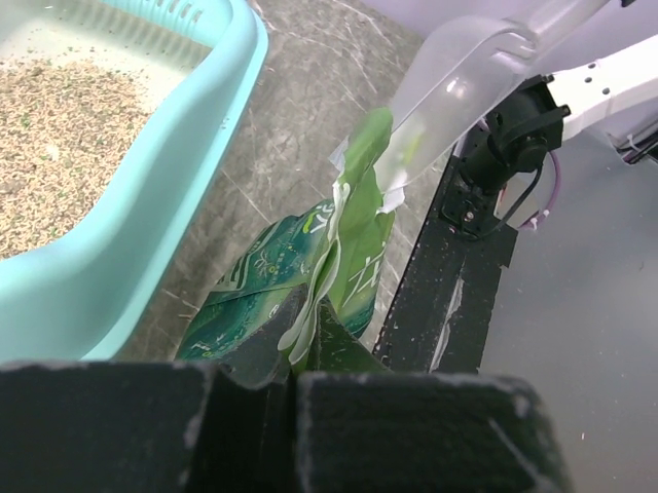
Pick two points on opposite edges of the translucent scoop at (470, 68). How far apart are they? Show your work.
True size ≈ 5.1 cm
Edge pixels: (435, 29), (500, 101)
Size in the image = √((500 − 435)² + (101 − 29)²) = 97 px
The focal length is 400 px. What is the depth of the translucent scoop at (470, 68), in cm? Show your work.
Distance from the camera = focal length × true size / size in the image = 400 × 5.1 / 97 = 21.0 cm
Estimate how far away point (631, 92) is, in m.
0.413
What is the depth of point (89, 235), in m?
0.228
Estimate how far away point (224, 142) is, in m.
0.364
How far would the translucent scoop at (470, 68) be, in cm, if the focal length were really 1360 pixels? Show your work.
Distance from the camera = focal length × true size / size in the image = 1360 × 5.1 / 97 = 71.5 cm
